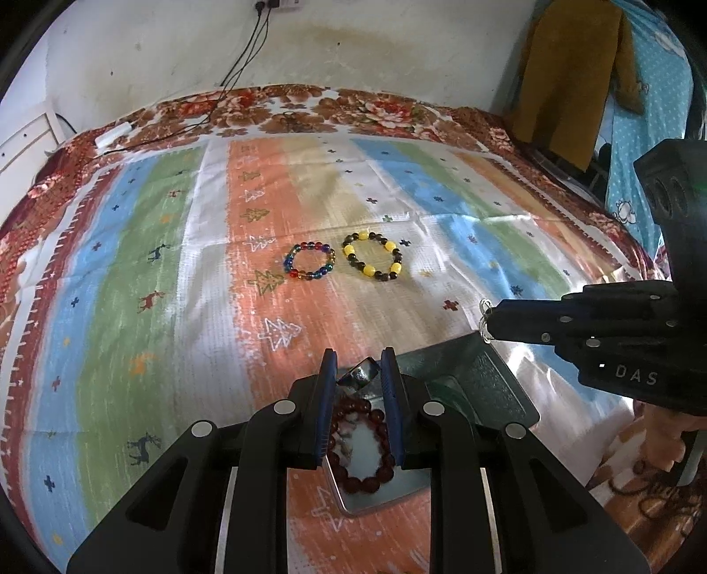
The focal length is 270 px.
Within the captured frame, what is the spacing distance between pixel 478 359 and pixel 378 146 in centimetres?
63.3

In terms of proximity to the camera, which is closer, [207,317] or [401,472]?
[401,472]

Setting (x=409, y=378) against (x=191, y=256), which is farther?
(x=191, y=256)

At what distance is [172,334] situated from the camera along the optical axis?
217 millimetres

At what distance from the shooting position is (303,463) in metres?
0.06

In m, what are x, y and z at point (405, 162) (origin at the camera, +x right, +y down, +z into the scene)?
(0.115, -0.317, 0.605)

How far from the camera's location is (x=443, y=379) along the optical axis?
23.0 centimetres

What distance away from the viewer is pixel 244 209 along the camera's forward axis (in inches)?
14.70

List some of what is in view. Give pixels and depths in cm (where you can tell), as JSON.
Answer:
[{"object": "brown garment", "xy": [570, 75]}, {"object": "dark red bead bracelet", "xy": [359, 446]}, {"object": "striped patterned cloth", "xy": [132, 287], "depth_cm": 24.1}, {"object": "multicolour bead bracelet", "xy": [309, 266]}, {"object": "open metal tin", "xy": [469, 388], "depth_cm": 21.2}, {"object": "yellow-and-black bead bracelet", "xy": [374, 261]}]

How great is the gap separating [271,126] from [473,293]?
27.46 inches

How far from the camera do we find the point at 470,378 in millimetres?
209

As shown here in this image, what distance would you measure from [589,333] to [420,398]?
0.08 meters

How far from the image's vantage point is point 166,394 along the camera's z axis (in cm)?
17.7

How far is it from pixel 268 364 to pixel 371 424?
0.10 meters

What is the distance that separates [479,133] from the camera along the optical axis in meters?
0.95

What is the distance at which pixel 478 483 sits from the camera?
47 mm

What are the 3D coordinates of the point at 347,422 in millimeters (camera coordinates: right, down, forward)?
(-9, 103, 196)

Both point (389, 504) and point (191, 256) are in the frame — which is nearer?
point (389, 504)
